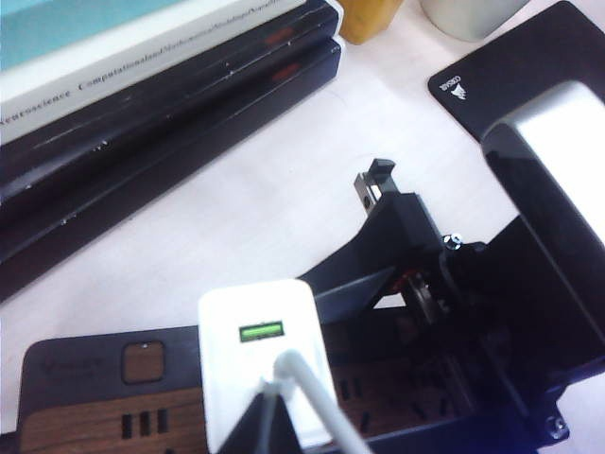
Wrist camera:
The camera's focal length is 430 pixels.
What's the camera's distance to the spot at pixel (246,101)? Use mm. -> Its depth is about 253 millimeters.
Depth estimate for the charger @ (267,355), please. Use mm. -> Roughly 114 millimeters from the viewpoint.
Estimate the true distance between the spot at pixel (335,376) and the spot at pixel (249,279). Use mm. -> Approximately 73 millimeters.
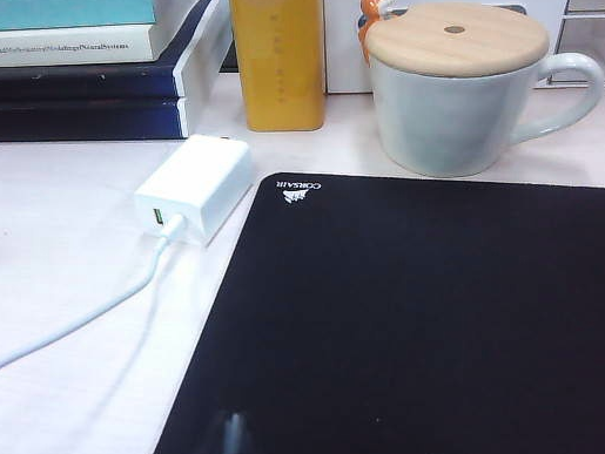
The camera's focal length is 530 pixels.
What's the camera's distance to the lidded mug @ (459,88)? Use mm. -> Its depth is about 295 millimeters.
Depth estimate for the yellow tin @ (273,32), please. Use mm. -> Roughly 355 millimeters from the viewpoint.
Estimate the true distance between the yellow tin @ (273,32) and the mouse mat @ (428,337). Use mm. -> Approximately 225 millimeters.
